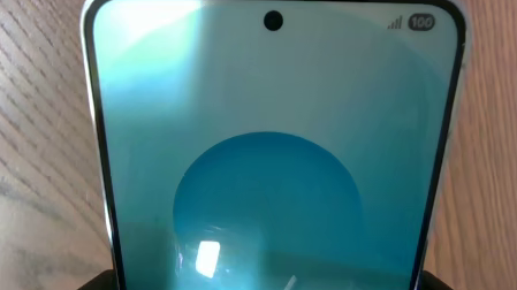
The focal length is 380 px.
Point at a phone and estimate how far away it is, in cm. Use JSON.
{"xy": [274, 89], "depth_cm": 7.1}
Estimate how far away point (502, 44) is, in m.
0.27
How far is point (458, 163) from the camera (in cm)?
30.2
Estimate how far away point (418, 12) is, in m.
0.07
